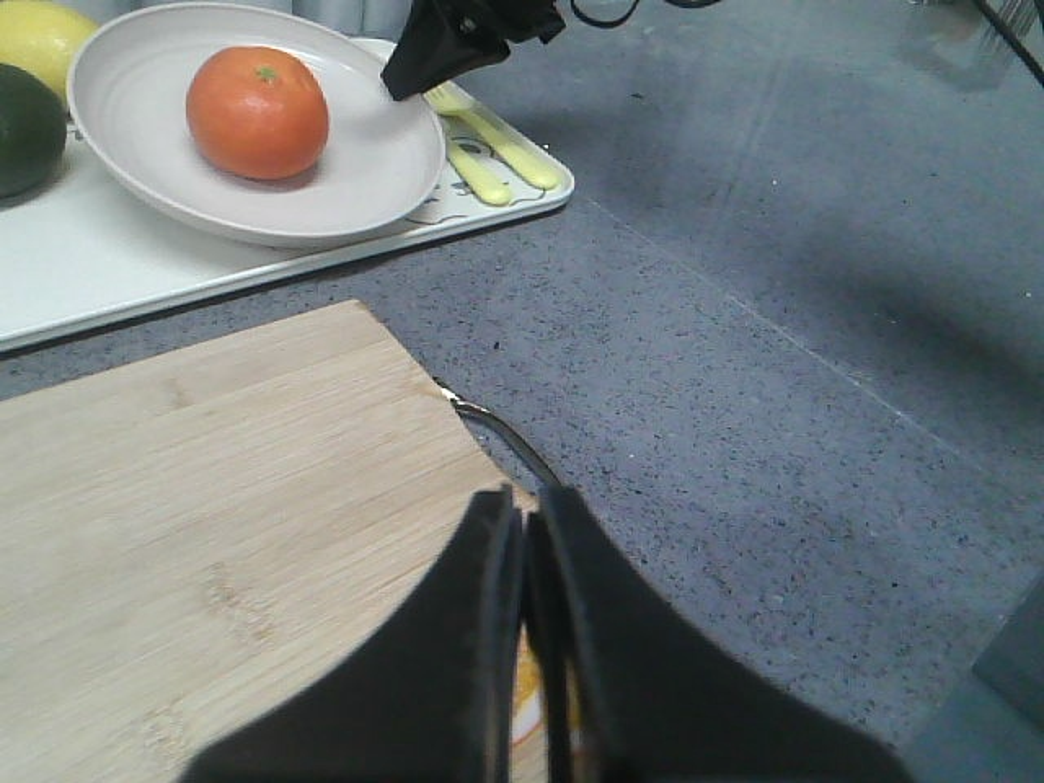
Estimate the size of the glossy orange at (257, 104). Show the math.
Physical size ≈ 6.7 cm
Endpoints: (257, 48), (257, 178)
Size in the image = 178 − 48 = 130 px
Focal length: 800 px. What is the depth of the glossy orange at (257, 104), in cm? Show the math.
Depth = focal length × physical size / size in the image = 800 × 6.7 / 130 = 41.2 cm
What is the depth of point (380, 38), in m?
0.703
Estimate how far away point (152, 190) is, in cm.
39.1
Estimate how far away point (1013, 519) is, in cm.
37.7
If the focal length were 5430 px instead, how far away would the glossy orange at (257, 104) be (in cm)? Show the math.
Depth = focal length × physical size / size in the image = 5430 × 6.7 / 130 = 279.9 cm
